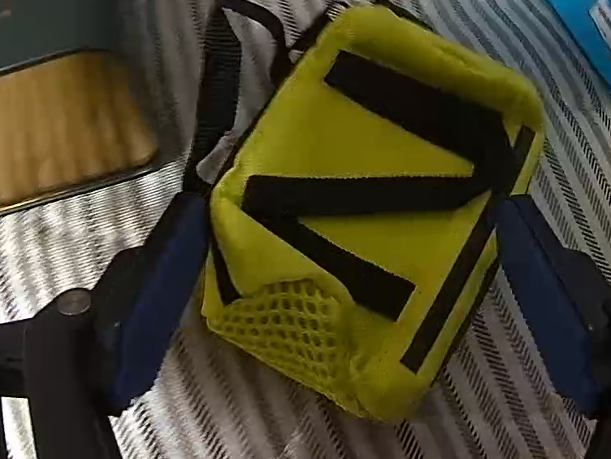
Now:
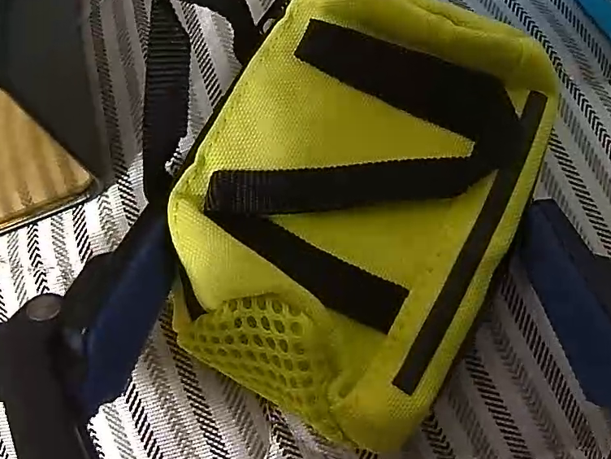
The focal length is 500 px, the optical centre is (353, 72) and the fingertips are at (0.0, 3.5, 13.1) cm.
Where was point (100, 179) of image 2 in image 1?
[161, 156]
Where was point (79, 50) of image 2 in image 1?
[138, 37]
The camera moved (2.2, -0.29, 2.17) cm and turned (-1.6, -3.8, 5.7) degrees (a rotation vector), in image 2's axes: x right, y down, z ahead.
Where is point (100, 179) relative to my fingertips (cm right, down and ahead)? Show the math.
Same point in image 1: (161, 156)
Lens distortion: too large to triangulate
Depth ≈ 11.4 cm
Right of the camera ≈ -6.5 cm
Down from the camera ≈ 2.7 cm
Offset = (right, down, depth) - fingertips = (-6.5, 2.7, 11.4) - (0.0, 3.5, 13.1) = (-6.5, -0.8, -1.7) cm
Between the fingers? no
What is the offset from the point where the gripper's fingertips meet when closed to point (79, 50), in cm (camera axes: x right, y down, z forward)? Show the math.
Same point in image 1: (138, 37)
Lens distortion: too large to triangulate
Depth ≈ 13.3 cm
Right of the camera ≈ -8.2 cm
Down from the camera ≈ -0.7 cm
Offset = (right, down, depth) - fingertips = (-8.2, -0.7, 13.3) - (0.0, 3.5, 13.1) = (-8.2, -4.2, 0.2) cm
Between the fingers? no
